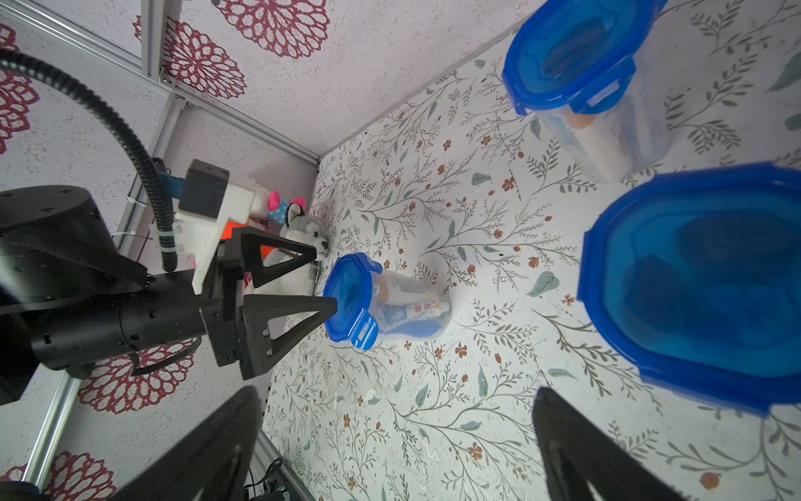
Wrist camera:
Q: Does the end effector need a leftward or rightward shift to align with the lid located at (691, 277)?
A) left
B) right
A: B)
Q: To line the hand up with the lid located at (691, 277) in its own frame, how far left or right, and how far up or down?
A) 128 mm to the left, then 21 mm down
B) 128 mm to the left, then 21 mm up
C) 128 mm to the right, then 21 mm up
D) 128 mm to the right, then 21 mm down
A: C)
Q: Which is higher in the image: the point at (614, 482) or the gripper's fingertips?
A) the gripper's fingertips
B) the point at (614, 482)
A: A)
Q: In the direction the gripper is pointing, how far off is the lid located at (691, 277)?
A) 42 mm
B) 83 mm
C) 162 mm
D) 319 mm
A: A)
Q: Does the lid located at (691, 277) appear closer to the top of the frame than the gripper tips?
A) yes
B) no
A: A)
